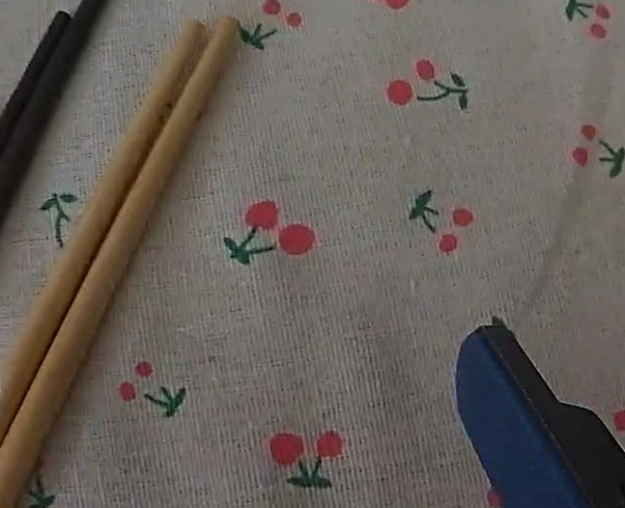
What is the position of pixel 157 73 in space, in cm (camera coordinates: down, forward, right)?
(-3.9, 14.9, -3.3)

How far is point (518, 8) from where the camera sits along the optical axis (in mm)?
153

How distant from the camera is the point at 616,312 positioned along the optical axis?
138 mm

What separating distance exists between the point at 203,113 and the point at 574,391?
96 millimetres

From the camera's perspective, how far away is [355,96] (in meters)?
0.148

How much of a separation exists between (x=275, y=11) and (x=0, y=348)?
0.095 m

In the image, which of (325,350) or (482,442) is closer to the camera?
(482,442)

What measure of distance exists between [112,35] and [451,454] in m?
0.115

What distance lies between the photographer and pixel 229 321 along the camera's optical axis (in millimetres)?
139

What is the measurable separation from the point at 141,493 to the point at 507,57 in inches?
4.69

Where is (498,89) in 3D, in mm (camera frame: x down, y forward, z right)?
(-35, 149, 41)

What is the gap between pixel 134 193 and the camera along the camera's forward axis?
0.141 metres

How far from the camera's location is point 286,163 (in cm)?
14.5

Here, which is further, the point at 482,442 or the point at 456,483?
the point at 456,483

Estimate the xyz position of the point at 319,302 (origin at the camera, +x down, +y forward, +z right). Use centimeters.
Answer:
(1.0, 14.0, 0.1)

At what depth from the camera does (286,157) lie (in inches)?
5.73

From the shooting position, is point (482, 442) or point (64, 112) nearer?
point (482, 442)

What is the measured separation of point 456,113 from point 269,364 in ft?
0.212

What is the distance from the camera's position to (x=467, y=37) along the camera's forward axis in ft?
0.496

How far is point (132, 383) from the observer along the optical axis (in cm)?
13.6
